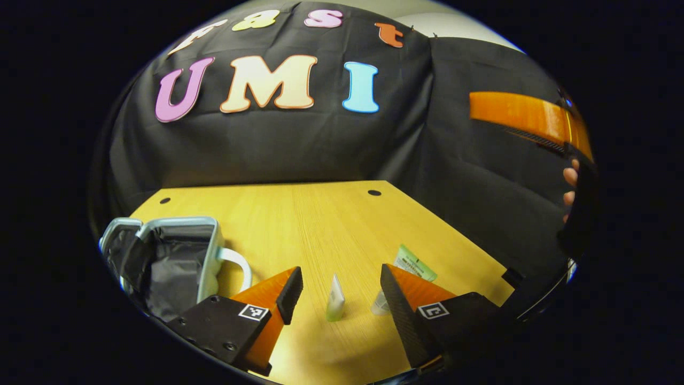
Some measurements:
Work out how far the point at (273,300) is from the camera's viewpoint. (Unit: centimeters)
8.2 centimeters.

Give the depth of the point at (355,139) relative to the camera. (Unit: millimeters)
661 millimeters.

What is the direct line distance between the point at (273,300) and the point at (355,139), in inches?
26.6 inches.

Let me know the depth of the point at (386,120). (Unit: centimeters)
65.8 centimeters.

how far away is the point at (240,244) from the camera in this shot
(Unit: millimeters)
304 millimeters.

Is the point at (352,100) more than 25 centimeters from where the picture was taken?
Yes.

